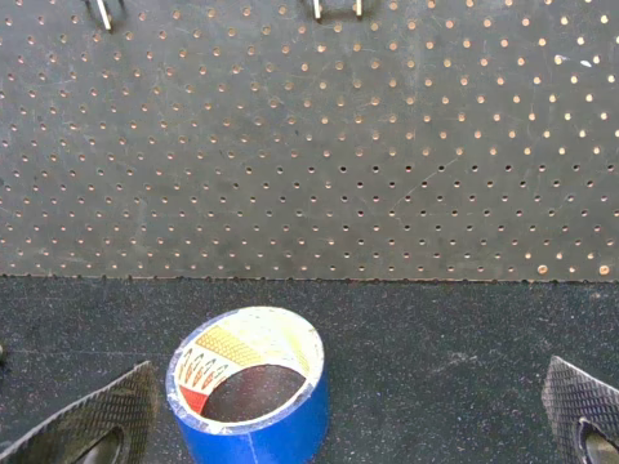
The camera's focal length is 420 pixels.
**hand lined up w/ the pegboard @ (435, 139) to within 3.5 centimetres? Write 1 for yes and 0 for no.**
0

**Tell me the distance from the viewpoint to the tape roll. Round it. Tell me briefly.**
Estimated at 30 centimetres.

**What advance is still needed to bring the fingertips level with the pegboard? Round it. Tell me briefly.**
About 24 centimetres, forward only.

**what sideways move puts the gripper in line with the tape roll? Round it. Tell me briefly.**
Best guess: 8 centimetres to the left.

